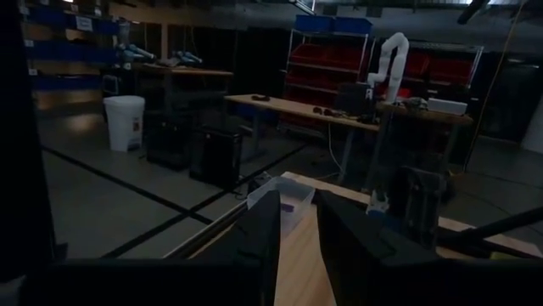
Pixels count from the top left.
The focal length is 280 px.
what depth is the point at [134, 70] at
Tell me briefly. The distance between the lens and the point at [134, 70] is 346.5 centimeters.
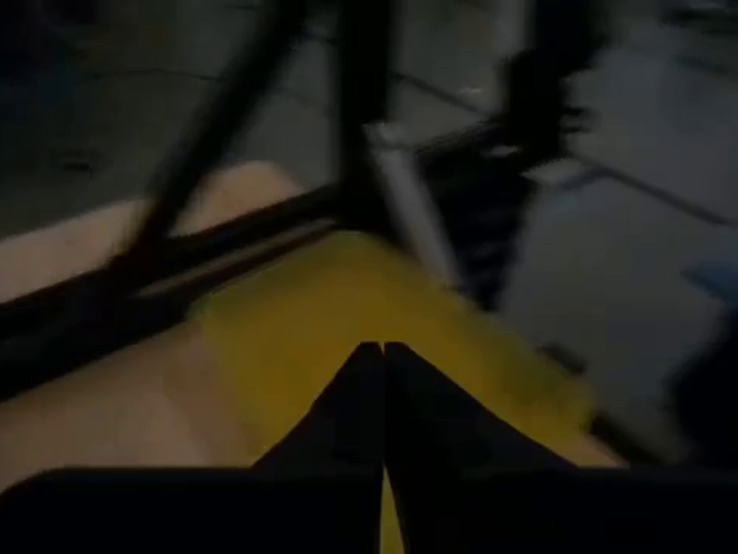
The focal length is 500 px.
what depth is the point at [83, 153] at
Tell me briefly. The distance between the lens and the point at [83, 153] is 207.4 centimeters.
